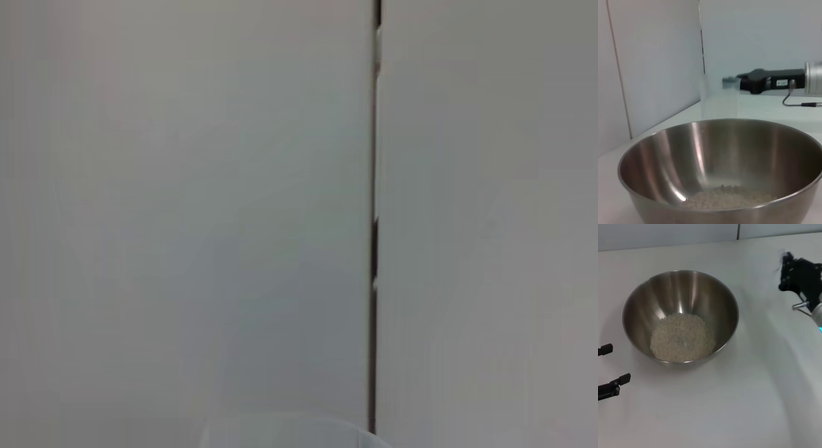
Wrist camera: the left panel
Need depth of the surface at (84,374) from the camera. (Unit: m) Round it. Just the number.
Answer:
0.44
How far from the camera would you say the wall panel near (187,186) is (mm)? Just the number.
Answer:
422
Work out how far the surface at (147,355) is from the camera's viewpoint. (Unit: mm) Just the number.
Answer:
433
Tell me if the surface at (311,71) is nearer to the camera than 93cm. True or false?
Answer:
True
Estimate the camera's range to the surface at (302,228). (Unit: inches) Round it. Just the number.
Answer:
16
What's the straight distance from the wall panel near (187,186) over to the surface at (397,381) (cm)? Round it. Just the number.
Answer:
21
